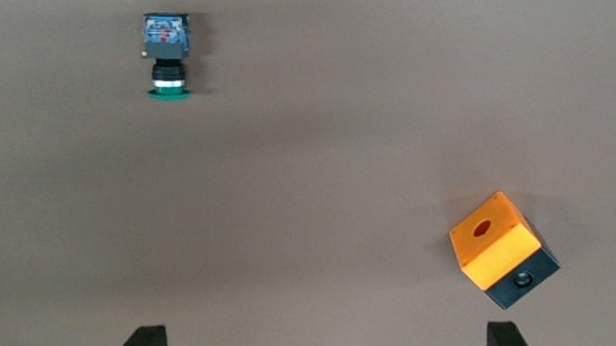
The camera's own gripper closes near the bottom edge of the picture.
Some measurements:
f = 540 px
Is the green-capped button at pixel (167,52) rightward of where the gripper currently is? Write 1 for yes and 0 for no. 0
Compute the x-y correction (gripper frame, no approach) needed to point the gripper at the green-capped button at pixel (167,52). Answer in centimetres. Left by 16.2cm; up by 9.6cm.
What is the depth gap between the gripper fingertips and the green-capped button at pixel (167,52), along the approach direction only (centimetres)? Approx. 33.3cm.
